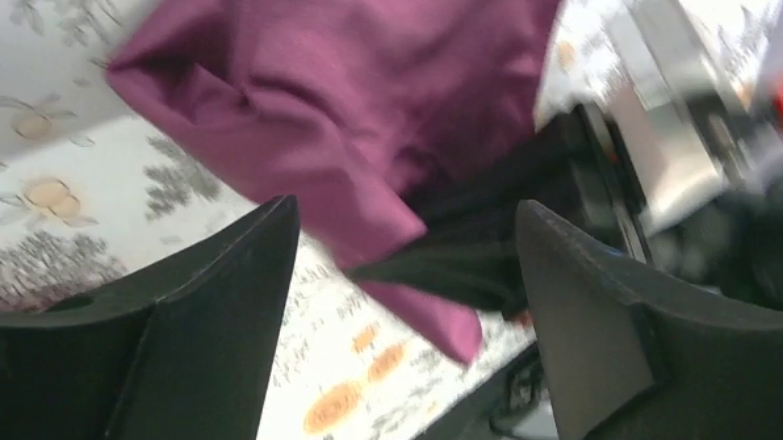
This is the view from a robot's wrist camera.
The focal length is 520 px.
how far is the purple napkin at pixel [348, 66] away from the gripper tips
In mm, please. 85 mm
